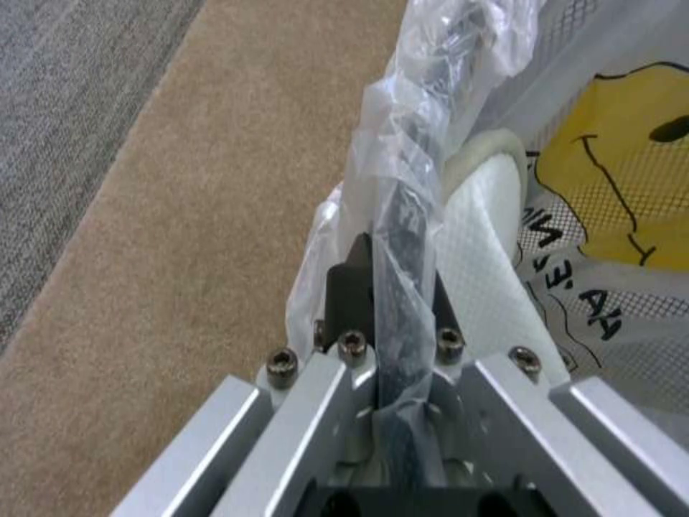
- pixel x=270, y=394 distance from viewpoint: 86 millimeters
- estimated depth of pixel x=60, y=379: 312 millimeters
- distance from camera to pixel x=213, y=485: 68 millimeters
- depth at pixel x=154, y=343: 336 millimeters
- camera-to-pixel x=52, y=60 distance: 436 millimeters
- pixel x=486, y=177 distance to camera: 153 millimeters
